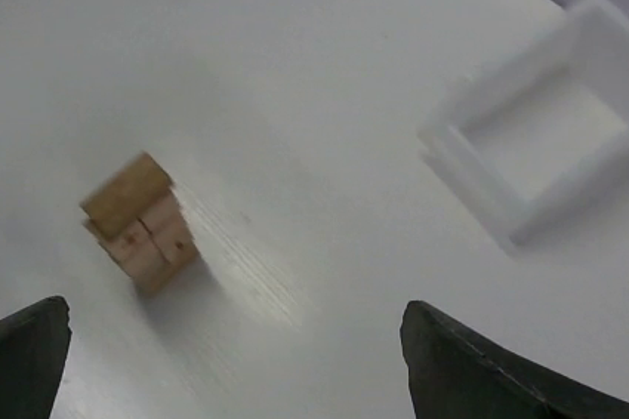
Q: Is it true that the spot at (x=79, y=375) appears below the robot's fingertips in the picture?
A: yes
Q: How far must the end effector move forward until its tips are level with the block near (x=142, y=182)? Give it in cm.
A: 20.0 cm
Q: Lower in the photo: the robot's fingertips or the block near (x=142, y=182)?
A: the robot's fingertips
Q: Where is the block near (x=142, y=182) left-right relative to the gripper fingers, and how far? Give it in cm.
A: left 7.2 cm
